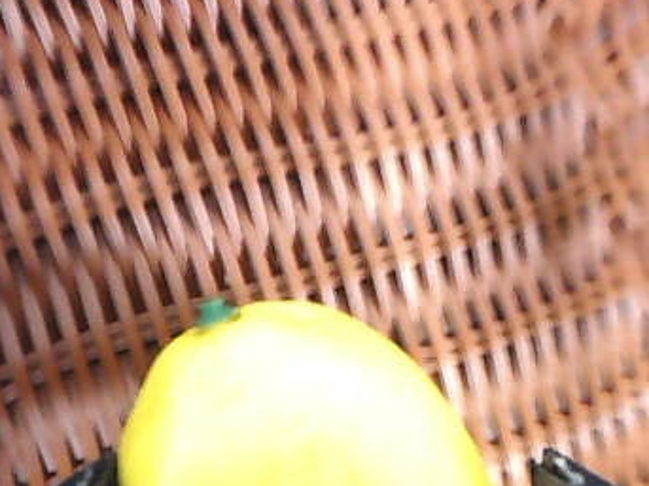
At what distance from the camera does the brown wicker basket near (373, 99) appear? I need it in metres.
Depth: 0.179 metres.
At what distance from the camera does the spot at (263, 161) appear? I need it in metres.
Depth: 0.174 metres.
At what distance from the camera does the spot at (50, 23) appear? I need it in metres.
Depth: 0.172 metres.
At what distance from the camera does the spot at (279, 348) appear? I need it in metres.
Depth: 0.124 metres.
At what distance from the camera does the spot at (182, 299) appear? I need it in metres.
Depth: 0.169 metres.
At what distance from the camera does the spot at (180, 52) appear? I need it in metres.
Depth: 0.174 metres.
